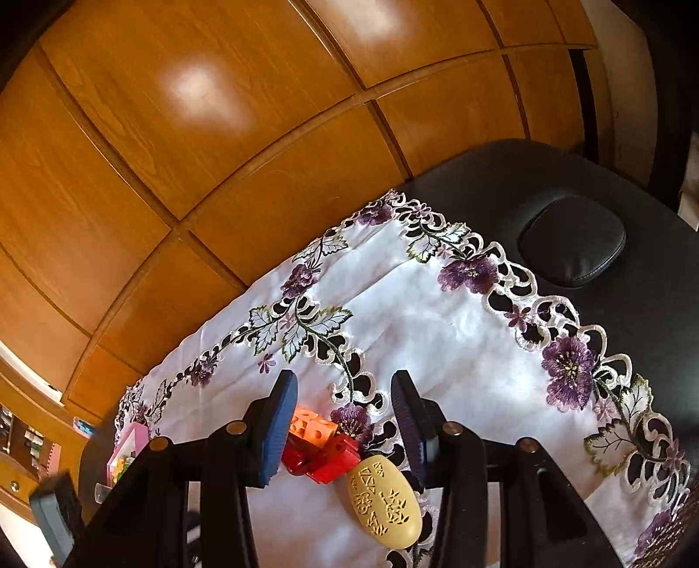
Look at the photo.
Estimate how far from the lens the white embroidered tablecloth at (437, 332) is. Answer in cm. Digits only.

23.0

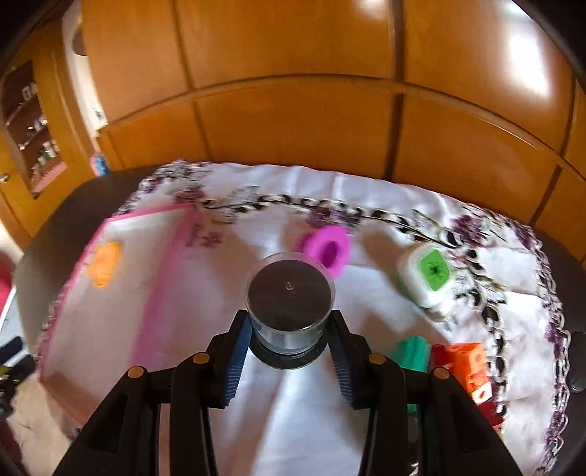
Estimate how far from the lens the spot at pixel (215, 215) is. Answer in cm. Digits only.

30.3

